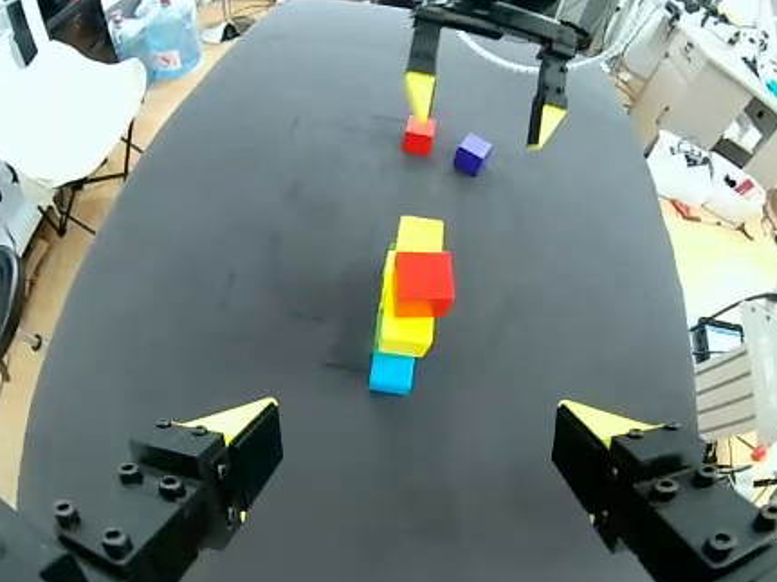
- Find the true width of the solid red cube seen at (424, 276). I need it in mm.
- 32 mm
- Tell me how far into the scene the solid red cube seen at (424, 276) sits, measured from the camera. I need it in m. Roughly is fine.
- 0.21 m
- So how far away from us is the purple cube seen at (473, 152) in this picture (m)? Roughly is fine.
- 0.39 m
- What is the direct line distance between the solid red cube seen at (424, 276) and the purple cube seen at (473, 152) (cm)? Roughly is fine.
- 23 cm
